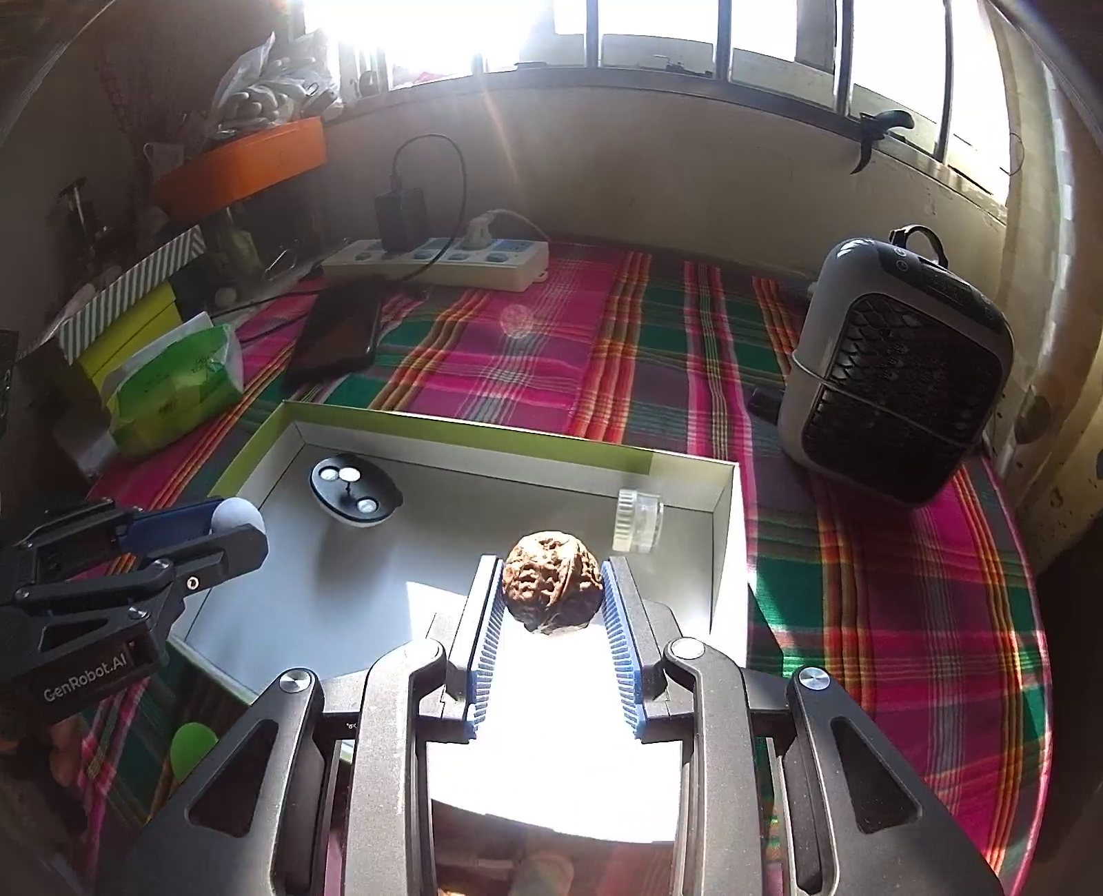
Locate the walnut in 3D relative to the camera. Output x, y, z in inches, where the axes are x right, y down, z forward.
Answer:
(0.0, 1.2, 4.2)
